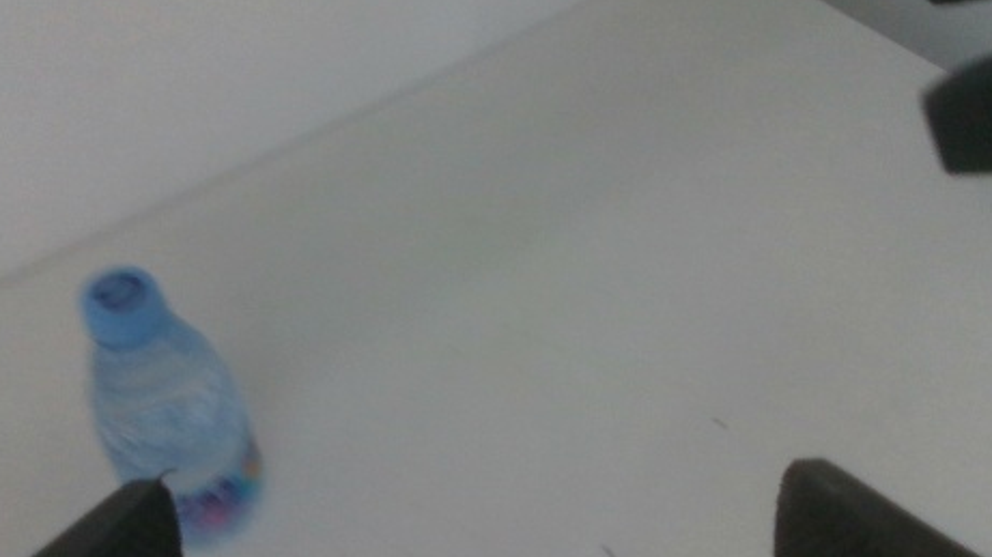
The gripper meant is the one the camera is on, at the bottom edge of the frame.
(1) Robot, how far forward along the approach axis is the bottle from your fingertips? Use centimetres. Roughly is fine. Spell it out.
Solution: twenty-seven centimetres
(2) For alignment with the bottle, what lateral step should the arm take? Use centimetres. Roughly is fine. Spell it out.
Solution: twelve centimetres left
